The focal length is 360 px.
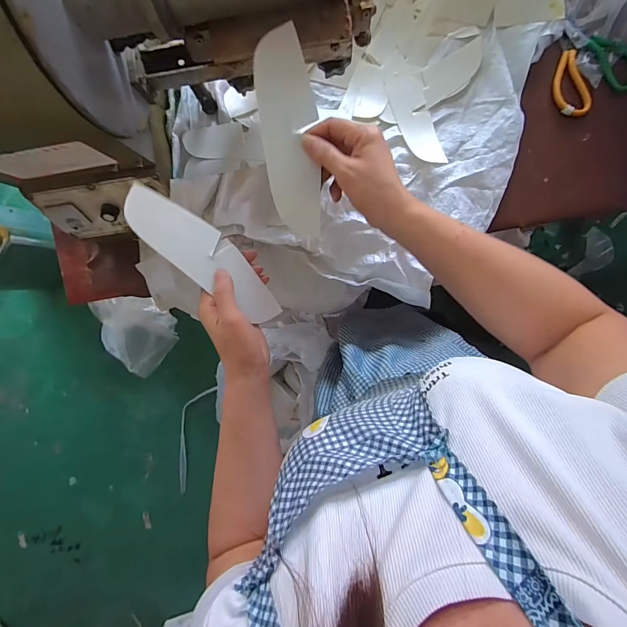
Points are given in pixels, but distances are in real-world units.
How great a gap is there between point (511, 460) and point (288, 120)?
1.140 ft

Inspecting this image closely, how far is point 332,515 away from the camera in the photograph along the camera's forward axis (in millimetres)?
240

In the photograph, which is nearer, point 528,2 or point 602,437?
point 602,437

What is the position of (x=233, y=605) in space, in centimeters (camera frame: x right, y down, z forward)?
(-5.3, 19.5, 23.7)

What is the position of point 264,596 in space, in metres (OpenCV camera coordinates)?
(-0.033, 0.188, 0.236)

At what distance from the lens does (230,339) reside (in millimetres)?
364

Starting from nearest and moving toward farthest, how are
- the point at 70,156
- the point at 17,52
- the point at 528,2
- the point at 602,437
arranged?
the point at 602,437, the point at 17,52, the point at 70,156, the point at 528,2

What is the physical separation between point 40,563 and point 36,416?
614 mm

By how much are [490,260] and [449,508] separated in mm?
230

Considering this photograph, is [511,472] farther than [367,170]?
No

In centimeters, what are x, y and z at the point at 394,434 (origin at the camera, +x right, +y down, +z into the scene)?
(6.1, 9.1, 26.7)

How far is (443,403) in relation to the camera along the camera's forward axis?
0.262 metres

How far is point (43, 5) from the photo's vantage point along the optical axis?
316 millimetres

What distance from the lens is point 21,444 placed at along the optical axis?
1483 mm

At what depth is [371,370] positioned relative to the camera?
1.724 ft

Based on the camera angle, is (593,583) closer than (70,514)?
Yes

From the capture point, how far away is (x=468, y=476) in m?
0.213

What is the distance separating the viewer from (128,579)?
150.5 cm

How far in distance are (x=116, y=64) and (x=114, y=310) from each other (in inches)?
36.10

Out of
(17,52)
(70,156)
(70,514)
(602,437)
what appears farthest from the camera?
(70,514)

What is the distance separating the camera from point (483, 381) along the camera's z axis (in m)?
0.253

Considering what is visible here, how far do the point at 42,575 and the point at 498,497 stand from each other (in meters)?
2.039

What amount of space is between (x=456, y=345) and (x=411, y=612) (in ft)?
1.495
